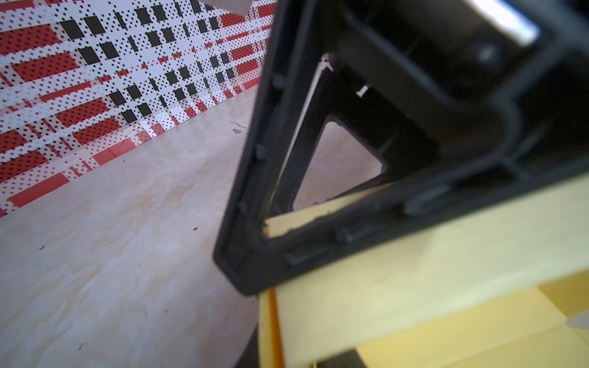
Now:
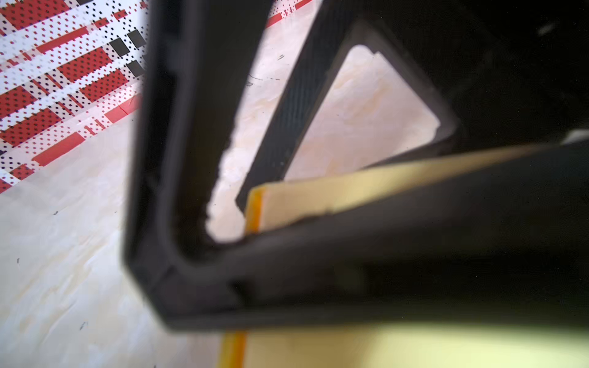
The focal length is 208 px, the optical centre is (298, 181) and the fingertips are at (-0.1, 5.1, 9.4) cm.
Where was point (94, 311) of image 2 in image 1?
[93, 331]
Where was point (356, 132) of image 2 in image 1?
[327, 168]
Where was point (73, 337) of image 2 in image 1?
[72, 357]
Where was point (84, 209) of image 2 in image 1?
[75, 242]
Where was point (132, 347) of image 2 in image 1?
[138, 355]
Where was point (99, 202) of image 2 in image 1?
[92, 234]
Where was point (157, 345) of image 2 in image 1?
[164, 349]
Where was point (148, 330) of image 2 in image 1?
[154, 339]
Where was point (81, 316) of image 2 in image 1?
[79, 338]
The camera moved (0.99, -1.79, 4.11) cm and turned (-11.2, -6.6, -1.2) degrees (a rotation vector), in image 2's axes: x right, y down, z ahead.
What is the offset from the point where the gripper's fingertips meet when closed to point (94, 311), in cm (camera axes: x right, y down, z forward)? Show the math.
Same point in image 1: (93, 331)
Lens distortion: small
Corrected for the turn = (93, 331) rotated by (11.2, 6.6, 1.2) degrees = (150, 263)
Disparity in x = 150 − 94 = 56 px
Pixels from centre = 150 − 298 = -148 px
Depth = (focal length × move right − pixels from centre × move ahead) / disparity = (208 × 0.99 − (-148) × 4.11) / 56 = (205.92 − (-608.28)) / 56 = 814.2 / 56 = 14.5 cm
Right of the camera ≈ -14.3 cm
Down from the camera ≈ 8.5 cm
Offset = (right, down, depth) − fingertips = (-14.3, 8.5, 14.5) − (-0.1, 5.1, 9.4) = (-14.2, 3.4, 5.1) cm
Is that point where the fingertips would close? no
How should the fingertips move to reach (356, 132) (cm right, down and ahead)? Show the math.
Same point in image 1: (327, 168)
Lens distortion: small
Corrected for the turn = (327, 168) rotated by (11.2, 6.6, 1.2) degrees = (354, 126)
Disparity in y = 126 − 132 = -6 px, too small to triangulate
Estimated depth ≈ 19.3 cm
Right of the camera ≈ 5.3 cm
Down from the camera ≈ -4.3 cm
Offset = (right, down, depth) − fingertips = (5.3, -4.3, 19.3) − (-0.1, 5.1, 9.4) = (5.4, -9.4, 9.9) cm
Is that point where the fingertips would close? no
